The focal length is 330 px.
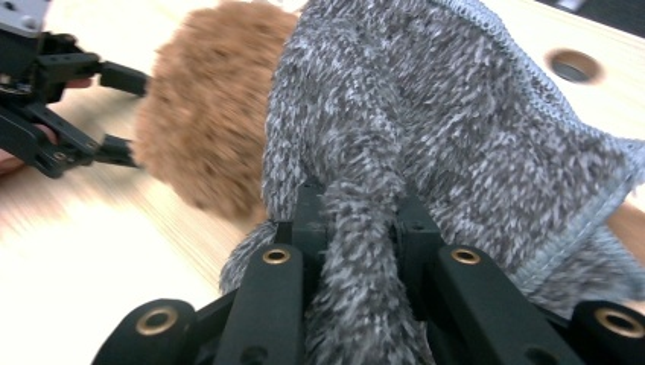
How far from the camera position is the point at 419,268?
0.255 ft

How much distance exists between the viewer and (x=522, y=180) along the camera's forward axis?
0.358ft

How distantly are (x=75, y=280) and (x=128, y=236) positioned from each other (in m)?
0.043

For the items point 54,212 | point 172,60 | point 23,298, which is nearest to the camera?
point 172,60

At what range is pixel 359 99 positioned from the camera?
0.104 meters

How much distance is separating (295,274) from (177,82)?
5.44 inches

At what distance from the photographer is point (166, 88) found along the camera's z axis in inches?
6.62

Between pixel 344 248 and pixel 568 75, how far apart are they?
36.2cm

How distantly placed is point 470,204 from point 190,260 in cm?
19.5

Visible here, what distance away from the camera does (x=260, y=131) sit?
0.158 m

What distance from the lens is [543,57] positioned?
0.333 metres

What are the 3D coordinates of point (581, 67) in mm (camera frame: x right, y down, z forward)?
(259, -114, 327)

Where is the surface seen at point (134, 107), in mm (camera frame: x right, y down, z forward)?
(-178, -72, 313)

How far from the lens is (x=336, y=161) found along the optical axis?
0.094 m

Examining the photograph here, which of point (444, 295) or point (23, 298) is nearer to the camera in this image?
point (444, 295)

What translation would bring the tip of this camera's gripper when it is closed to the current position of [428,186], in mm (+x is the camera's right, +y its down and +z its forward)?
(28, -5, 3)

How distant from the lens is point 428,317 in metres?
0.075

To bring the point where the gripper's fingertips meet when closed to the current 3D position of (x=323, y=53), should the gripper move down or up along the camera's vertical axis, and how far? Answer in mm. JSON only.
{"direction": "up", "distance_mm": 54}

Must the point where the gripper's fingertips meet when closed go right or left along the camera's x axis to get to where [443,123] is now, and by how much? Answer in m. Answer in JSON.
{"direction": "right", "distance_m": 0.036}

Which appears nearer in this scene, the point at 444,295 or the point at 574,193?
the point at 444,295

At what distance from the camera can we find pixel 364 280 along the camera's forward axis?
70mm

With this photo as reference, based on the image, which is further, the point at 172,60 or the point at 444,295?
the point at 172,60

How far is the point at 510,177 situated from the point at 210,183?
13.7 cm

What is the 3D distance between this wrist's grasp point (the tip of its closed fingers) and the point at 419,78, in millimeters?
60

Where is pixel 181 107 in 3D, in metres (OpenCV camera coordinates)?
(-0.070, -0.037, 0.164)

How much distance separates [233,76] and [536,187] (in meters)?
0.134

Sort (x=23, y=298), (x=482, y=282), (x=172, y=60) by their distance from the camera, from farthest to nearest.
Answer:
(x=23, y=298)
(x=172, y=60)
(x=482, y=282)
